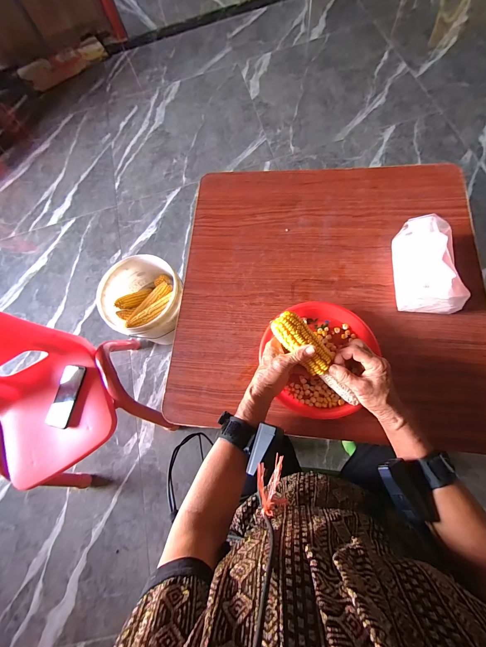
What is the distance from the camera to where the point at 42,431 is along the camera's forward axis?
2.105ft

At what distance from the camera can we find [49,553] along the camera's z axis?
779 mm

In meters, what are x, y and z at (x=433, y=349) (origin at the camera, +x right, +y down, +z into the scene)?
(0.338, 0.046, 0.462)

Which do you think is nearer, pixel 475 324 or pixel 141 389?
pixel 475 324

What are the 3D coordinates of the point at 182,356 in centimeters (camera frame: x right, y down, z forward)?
(-11.9, 6.4, 50.8)

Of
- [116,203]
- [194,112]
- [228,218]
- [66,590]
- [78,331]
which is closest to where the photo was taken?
[228,218]

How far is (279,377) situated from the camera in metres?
0.406

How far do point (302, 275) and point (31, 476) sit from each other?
771 millimetres

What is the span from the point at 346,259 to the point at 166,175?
1.141 metres

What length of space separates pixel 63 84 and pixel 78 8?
1.423 ft

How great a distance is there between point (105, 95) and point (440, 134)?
1.826 m

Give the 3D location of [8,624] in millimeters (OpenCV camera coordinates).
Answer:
(-656, 842, 726)

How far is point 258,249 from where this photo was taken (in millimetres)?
571

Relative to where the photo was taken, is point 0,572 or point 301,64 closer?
point 0,572

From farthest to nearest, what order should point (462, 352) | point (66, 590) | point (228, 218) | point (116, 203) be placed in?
1. point (116, 203)
2. point (66, 590)
3. point (228, 218)
4. point (462, 352)

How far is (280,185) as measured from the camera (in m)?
0.610

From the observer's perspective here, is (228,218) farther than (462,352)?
Yes

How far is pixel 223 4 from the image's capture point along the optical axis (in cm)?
172.2

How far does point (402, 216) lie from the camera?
1.816ft

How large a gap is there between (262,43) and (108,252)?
1.667 metres

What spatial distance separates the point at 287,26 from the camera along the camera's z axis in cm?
163.9

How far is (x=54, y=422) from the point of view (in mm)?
647

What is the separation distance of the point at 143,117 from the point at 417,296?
1.727m
